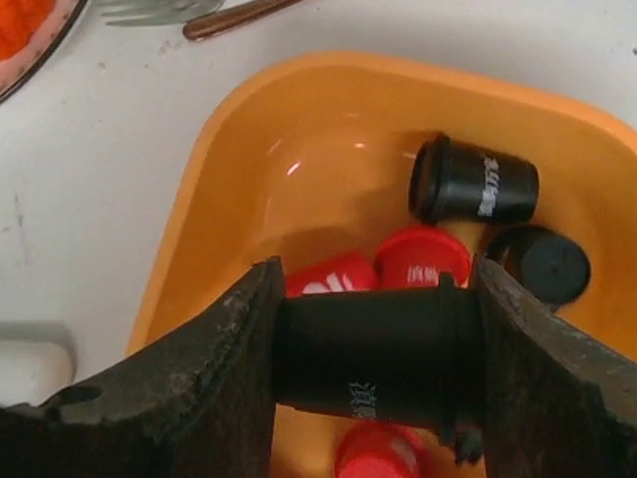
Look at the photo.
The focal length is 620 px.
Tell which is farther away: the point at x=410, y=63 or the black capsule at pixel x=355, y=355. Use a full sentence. For the point at x=410, y=63 versus the black capsule at pixel x=355, y=355, the deeper object is the point at x=410, y=63.
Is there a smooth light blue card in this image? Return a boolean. false
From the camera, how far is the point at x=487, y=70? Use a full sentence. The point at x=487, y=70 lies at roughly 26.0 cm from the camera.
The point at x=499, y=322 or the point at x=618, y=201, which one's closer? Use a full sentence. For the point at x=618, y=201 versus the point at x=499, y=322, closer to the camera is the point at x=499, y=322.
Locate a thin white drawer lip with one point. I don't see a thin white drawer lip.
